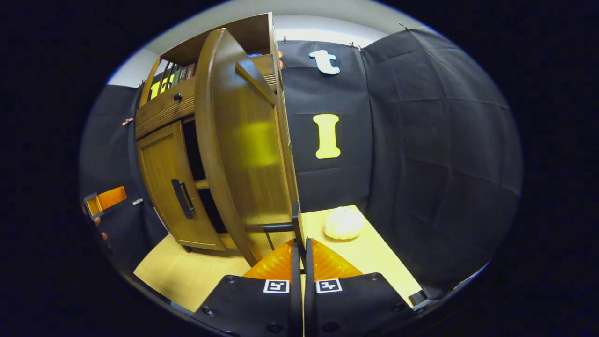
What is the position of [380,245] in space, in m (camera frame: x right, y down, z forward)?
(0.305, 0.319, 0.448)

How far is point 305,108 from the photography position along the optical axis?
2.775 ft

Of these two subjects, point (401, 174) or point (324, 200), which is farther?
point (324, 200)

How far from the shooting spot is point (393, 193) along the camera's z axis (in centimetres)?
85.4

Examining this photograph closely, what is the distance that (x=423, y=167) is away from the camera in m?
0.59

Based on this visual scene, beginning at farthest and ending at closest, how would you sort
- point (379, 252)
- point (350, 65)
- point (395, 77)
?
point (350, 65) > point (395, 77) > point (379, 252)

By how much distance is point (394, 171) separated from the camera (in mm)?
823

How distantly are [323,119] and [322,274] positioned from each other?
940 millimetres

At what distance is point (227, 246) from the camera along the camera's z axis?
1.503 feet

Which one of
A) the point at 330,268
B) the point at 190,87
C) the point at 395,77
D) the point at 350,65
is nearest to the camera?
the point at 330,268

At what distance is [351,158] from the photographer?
3.266ft

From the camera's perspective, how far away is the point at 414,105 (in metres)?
0.54

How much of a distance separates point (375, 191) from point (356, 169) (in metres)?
0.25

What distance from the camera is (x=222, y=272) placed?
388 mm

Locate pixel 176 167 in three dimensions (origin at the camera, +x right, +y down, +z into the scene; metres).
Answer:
(-0.354, -0.017, 0.316)

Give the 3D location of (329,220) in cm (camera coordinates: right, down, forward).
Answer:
(12.1, 22.5, 58.2)

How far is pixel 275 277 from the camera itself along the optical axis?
7.2 cm

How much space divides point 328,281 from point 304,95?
0.97 meters

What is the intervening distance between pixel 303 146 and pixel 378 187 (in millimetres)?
644

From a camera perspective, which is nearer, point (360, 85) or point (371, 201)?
point (360, 85)

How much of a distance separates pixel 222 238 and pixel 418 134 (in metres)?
1.04

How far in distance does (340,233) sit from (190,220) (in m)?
0.55

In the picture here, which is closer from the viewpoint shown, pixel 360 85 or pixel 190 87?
pixel 190 87
